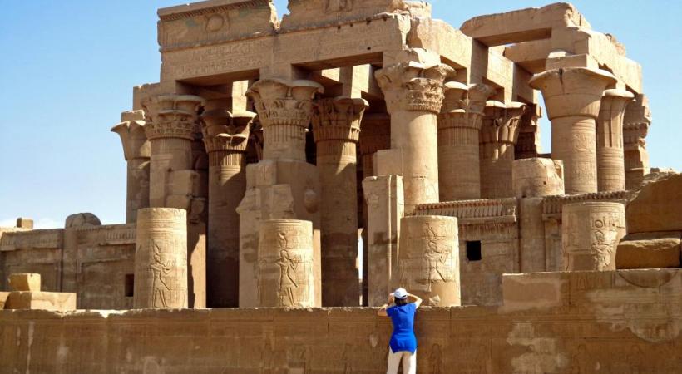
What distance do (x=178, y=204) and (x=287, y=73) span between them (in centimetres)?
409

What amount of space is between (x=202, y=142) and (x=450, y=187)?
8618mm

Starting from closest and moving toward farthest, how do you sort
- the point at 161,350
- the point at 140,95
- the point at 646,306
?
1. the point at 646,306
2. the point at 161,350
3. the point at 140,95

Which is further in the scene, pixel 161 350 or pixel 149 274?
pixel 149 274

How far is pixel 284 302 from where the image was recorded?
16391 millimetres

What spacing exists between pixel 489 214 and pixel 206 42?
827 cm

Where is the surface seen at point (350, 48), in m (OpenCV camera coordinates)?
(0.20, -2.91, 22.11)

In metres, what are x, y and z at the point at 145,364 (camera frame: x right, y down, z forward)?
(-2.35, 2.13, 12.66)

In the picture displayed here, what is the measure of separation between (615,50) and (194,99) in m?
9.86

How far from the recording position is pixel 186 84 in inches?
981

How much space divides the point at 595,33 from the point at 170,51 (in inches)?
381

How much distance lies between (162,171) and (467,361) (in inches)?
587

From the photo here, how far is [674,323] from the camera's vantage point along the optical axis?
9422 mm

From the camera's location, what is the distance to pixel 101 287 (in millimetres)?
25297

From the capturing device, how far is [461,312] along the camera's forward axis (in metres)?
10.7

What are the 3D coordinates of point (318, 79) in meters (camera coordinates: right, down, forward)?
(-0.51, -2.48, 24.27)

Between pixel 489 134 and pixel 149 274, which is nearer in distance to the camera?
pixel 149 274

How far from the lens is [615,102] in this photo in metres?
23.9

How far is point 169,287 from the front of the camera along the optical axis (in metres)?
19.8

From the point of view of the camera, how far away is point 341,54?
22156 millimetres

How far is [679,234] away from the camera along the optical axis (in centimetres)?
967

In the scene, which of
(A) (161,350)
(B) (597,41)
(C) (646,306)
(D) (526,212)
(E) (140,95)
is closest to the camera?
(C) (646,306)
